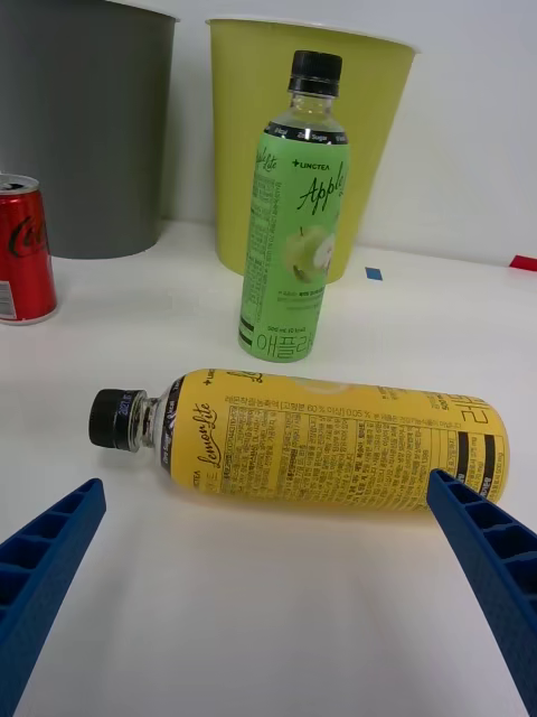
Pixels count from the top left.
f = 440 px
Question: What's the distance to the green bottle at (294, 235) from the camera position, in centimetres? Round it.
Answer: 29cm

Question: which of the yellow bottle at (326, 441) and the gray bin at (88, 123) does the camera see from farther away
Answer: the gray bin

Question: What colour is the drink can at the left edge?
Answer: Red

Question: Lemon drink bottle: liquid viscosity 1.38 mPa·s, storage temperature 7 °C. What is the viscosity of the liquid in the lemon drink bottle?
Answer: 1.38 mPa·s

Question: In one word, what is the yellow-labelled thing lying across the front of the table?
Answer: Bottle

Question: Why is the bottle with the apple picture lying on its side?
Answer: It isn't; it's standing upright.

